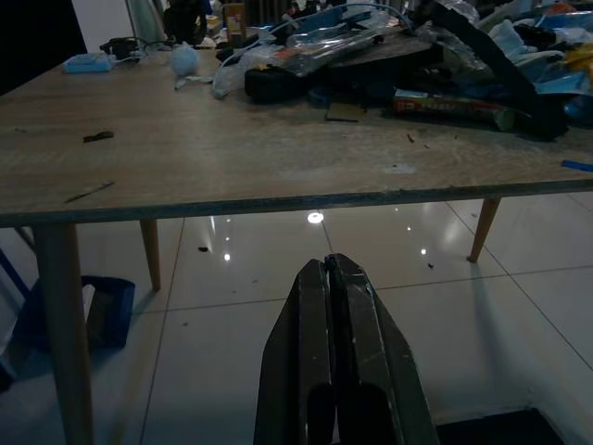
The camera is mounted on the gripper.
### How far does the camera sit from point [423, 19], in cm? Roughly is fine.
55 cm

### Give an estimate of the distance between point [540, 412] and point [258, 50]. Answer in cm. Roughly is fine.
101 cm

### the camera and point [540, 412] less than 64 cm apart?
no

